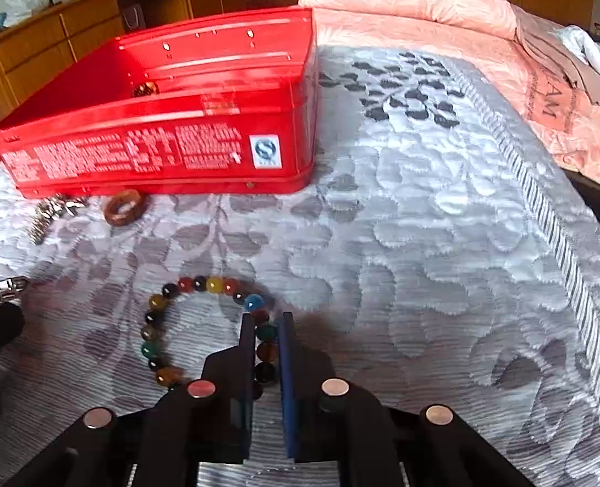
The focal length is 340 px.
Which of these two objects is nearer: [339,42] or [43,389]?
[43,389]

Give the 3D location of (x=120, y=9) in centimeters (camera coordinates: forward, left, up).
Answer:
(135.7, 97.2, 132.2)

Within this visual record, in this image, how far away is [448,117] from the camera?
0.253 metres

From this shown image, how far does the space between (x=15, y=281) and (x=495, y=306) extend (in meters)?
0.254

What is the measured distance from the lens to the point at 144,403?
0.376 feet

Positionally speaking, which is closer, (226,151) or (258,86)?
(258,86)

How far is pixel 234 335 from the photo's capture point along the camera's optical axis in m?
0.137

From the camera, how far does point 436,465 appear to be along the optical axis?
0.051 m

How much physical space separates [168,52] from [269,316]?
13.63 inches

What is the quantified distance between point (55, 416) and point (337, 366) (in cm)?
12.6

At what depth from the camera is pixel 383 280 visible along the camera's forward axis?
0.152 m

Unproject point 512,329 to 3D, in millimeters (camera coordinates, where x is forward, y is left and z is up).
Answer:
(128, -97, -39)

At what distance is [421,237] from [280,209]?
78 millimetres

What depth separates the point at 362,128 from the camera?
242mm

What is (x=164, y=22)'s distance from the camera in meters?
1.870

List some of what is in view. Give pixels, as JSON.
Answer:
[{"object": "bead bracelet", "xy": [204, 286]}]

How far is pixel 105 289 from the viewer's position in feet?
0.501

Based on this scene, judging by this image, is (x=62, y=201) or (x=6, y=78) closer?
(x=62, y=201)
